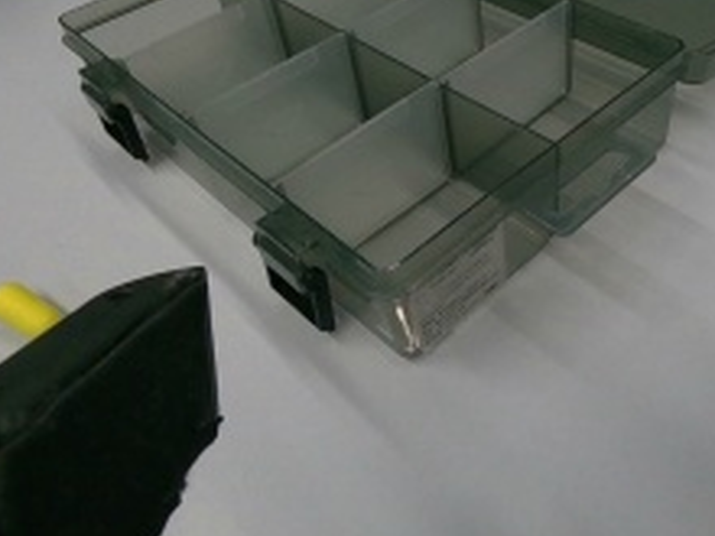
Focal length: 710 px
How far back from the lens is point x=554, y=37?
Options: 241 millimetres | 125 millimetres
=> 241 millimetres
When you look at this picture and think about how far things are from the camera, which would you say is nearer, point x=8, y=339 or point x=1, y=89?
Options: point x=8, y=339 | point x=1, y=89
=> point x=8, y=339
Let me check the distance from point x=105, y=14 to point x=554, y=37.
Options: 38 millimetres | 177 millimetres | 82 millimetres | 381 millimetres
=> 177 millimetres
Does point x=352, y=345 fall at a range of less than 400 millimetres from the camera?
Options: Yes | No
=> Yes
Measure the straight-line distance from point x=528, y=108 to point x=352, y=345.
Options: 73 millimetres | 48 millimetres | 111 millimetres
=> 111 millimetres
